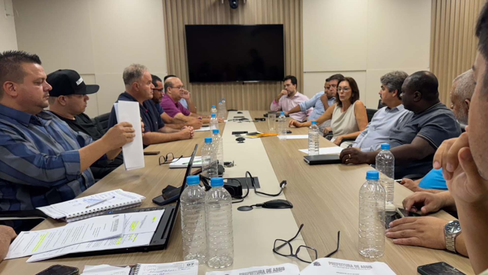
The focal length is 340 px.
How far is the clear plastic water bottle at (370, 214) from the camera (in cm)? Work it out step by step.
Opposite edges: (373, 170), (371, 258)
Real size across the view ≈ 30.5 cm
Size in the image = √((373 - 371)² + (258 - 170)²) = 88 px
Depth = focal length × real size / size in the image = 340 × 30.5 / 88 = 117.8 cm
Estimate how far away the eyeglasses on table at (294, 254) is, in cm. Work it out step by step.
Opposite edges: (275, 239), (338, 251)
Real size across the view ≈ 20.3 cm
Size in the image = √((338 - 275)² + (251 - 239)²) = 64 px
Depth = focal length × real size / size in the image = 340 × 20.3 / 64 = 107.8 cm
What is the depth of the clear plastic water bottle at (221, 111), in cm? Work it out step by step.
Opposite edges: (222, 100), (223, 120)
Real size across the view ≈ 37.0 cm
Size in the image = √((223 - 222)² + (120 - 100)²) = 20 px
Depth = focal length × real size / size in the image = 340 × 37.0 / 20 = 629.0 cm
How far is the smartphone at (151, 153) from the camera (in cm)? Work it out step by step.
Opposite edges: (143, 153), (159, 153)
Real size across the view ≈ 12.5 cm
Size in the image = 159 - 143 = 16 px
Depth = focal length × real size / size in the image = 340 × 12.5 / 16 = 265.6 cm
